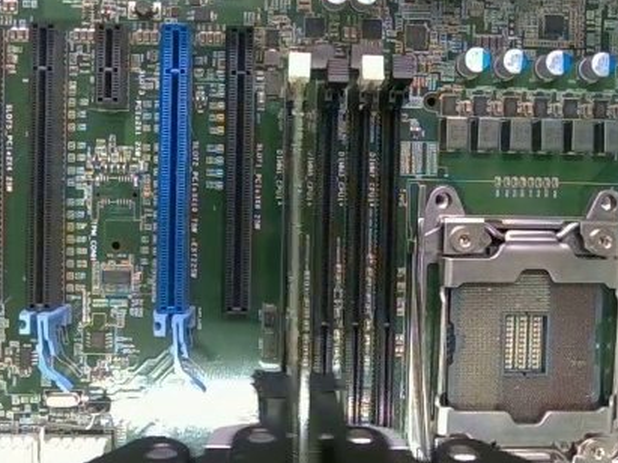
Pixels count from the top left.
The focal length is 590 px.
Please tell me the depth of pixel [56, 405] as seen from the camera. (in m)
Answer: 0.191 m.
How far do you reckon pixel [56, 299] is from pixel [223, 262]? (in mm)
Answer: 55 mm.
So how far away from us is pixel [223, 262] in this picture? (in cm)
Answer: 19.4 cm.
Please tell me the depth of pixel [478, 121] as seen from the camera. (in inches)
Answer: 7.7 in.
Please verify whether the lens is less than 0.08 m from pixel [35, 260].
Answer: Nope.
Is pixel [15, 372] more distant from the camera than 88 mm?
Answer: Yep.
